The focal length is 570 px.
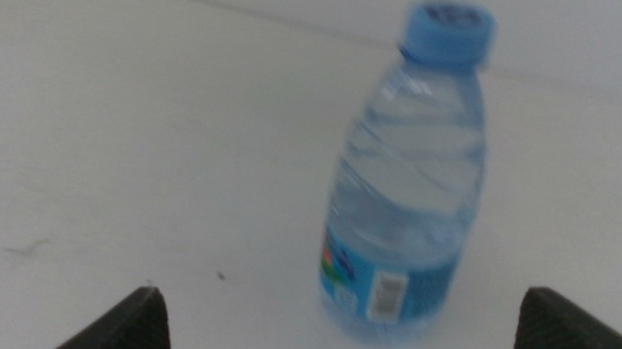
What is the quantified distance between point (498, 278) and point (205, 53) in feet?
1.063

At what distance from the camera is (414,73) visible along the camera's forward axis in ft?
0.650

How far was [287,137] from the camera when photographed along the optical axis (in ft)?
1.387

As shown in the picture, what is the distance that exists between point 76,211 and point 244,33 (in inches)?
10.87

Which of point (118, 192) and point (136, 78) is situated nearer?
point (118, 192)

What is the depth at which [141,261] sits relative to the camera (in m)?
0.317

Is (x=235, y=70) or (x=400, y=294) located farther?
(x=235, y=70)

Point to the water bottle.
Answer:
(409,180)

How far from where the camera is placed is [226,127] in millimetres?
429

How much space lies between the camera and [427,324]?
0.281m

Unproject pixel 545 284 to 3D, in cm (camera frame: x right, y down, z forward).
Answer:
(13.5, 6.3, 32.8)

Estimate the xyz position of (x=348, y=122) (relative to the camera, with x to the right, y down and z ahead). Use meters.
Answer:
(0.029, -0.040, 0.441)

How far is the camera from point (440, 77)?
0.198m

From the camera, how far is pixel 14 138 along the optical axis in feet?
1.247

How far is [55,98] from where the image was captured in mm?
422

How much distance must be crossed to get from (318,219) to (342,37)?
26.8cm

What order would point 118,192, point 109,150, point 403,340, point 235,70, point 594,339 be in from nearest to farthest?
point 594,339
point 403,340
point 118,192
point 109,150
point 235,70

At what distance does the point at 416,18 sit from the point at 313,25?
0.436 m
